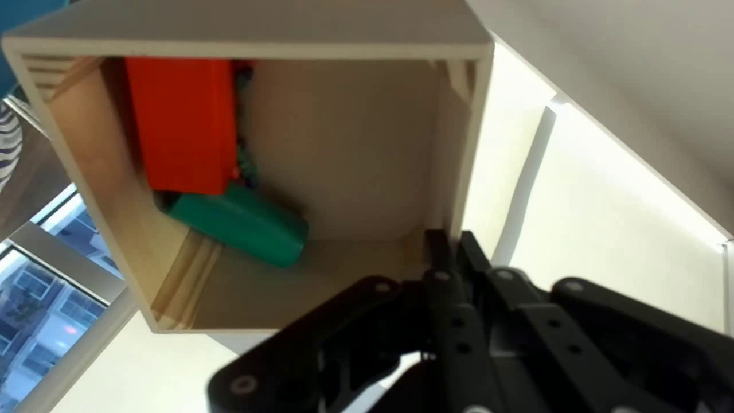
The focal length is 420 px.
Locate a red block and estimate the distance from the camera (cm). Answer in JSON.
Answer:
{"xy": [178, 123], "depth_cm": 16.6}

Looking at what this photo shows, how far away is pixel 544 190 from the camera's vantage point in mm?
1165

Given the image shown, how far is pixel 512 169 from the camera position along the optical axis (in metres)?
1.186

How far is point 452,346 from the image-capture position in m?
0.088

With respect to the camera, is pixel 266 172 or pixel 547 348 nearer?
pixel 547 348

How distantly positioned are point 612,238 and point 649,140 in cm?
42.4

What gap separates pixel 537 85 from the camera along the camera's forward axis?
1339 mm

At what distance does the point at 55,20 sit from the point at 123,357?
72.6 cm

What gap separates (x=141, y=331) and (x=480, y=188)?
844mm

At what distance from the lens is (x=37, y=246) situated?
72.2cm

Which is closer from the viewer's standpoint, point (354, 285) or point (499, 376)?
point (499, 376)

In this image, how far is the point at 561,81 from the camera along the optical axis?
1.310 meters

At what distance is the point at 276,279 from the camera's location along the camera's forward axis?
218 millimetres

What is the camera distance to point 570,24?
130.8cm

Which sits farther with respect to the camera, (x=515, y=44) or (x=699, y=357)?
(x=515, y=44)

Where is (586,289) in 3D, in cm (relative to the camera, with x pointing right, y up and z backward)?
(6.0, -2.3, -11.8)

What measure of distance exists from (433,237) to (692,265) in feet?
4.922

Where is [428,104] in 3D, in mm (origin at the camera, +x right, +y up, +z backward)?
(27, 49, -198)
